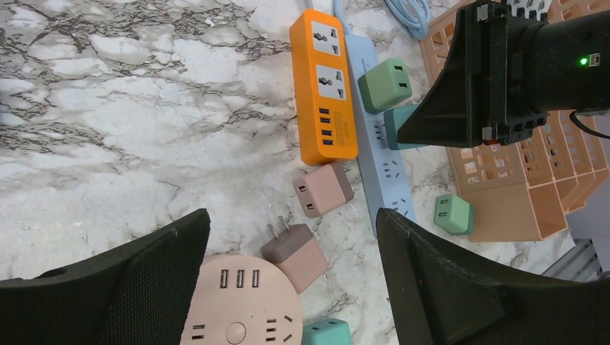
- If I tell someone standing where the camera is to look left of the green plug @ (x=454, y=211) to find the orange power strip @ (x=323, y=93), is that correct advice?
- yes
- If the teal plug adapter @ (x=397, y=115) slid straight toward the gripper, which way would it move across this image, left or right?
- left
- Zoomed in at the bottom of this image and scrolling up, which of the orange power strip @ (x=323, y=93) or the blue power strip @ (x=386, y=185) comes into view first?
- the blue power strip
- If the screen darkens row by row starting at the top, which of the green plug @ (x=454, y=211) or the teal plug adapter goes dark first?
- the teal plug adapter
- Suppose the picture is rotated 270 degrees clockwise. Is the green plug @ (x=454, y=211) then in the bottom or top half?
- top
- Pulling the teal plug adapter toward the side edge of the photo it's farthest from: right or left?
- left
